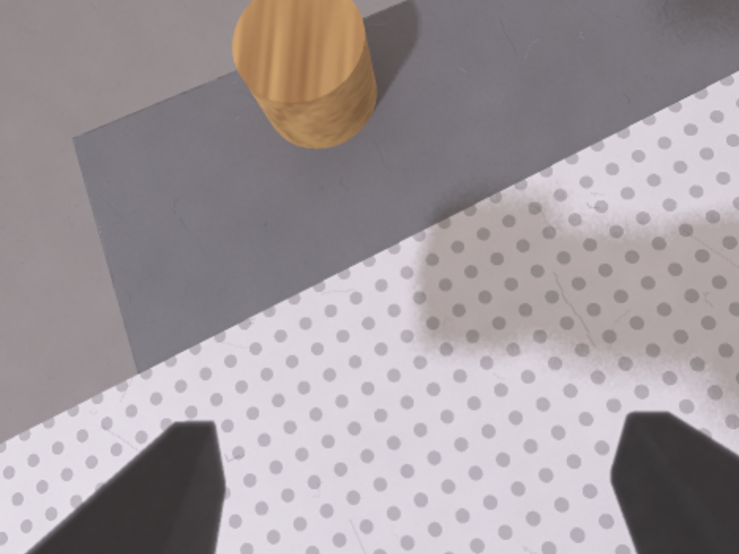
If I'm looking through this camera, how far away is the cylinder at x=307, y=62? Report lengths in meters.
roughly 0.159 meters
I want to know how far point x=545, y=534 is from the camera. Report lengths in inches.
roughly 6.3 inches
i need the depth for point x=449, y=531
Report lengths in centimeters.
roughly 16.4 centimeters
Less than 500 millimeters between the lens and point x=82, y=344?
no
